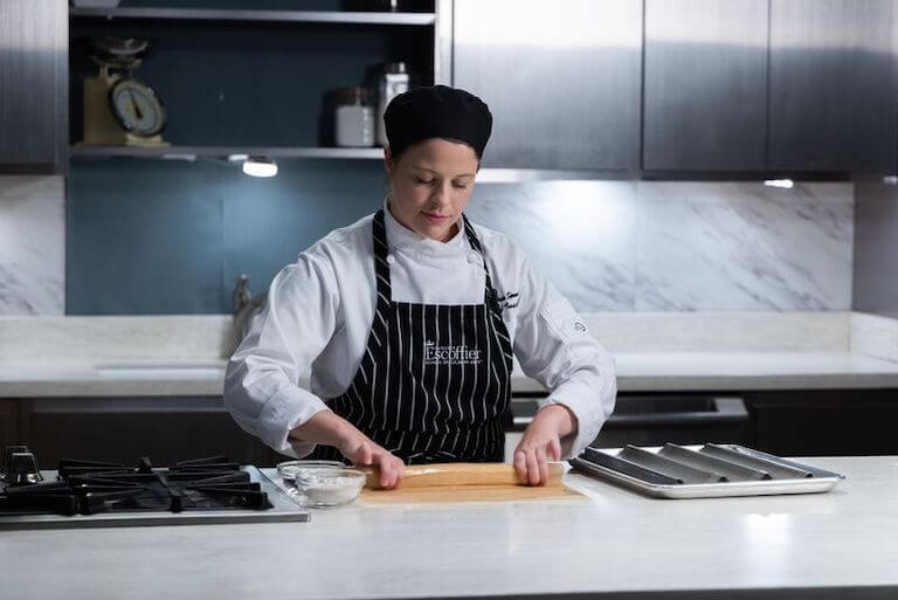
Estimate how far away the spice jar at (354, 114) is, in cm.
430.9
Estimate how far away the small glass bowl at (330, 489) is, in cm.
216.2
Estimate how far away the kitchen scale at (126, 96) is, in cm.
427.7
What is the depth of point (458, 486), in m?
2.324
